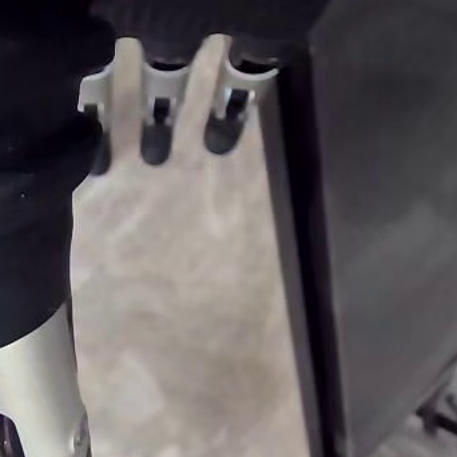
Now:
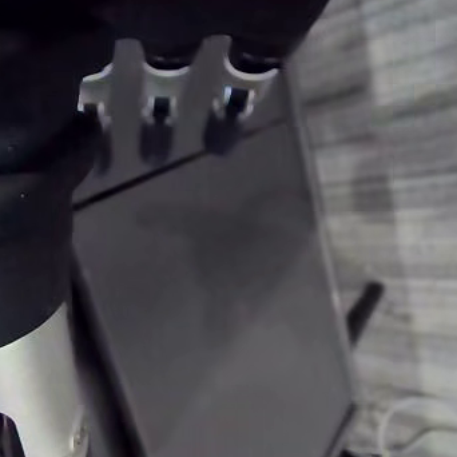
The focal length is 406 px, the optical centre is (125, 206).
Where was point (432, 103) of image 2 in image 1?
out of view
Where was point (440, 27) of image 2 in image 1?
out of view
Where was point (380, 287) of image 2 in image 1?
out of view
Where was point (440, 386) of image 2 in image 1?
out of view
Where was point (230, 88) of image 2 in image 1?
on the gripper
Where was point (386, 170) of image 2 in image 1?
out of view
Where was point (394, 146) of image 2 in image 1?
out of view
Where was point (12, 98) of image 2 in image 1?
on the gripper
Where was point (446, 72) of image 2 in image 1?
out of view
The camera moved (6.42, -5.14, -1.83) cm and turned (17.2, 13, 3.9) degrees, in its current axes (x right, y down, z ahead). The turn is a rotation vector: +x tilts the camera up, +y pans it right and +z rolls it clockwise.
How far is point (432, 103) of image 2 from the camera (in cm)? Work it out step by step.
Same point in image 1: out of view, so can't triangulate
Depth by eye ≈ 57.9 cm
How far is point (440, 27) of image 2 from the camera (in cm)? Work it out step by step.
Same point in image 1: out of view, so can't triangulate
Depth by eye ≈ 54.5 cm
